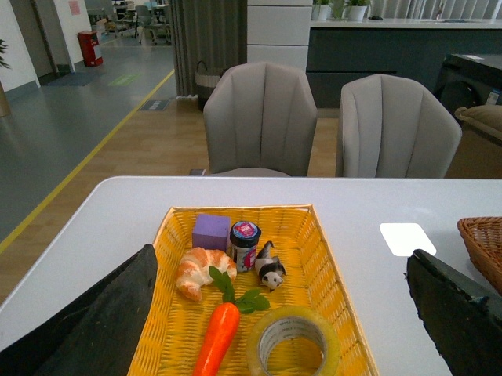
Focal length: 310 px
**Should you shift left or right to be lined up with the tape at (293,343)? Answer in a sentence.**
Measured against the claw, the tape at (293,343) lies right.

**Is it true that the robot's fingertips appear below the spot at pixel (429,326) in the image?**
No.

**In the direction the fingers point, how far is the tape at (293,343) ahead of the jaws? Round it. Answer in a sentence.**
Looking down the gripper's axis, the fingertips are behind the tape at (293,343) by 19 cm.

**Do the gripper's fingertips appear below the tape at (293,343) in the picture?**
No.

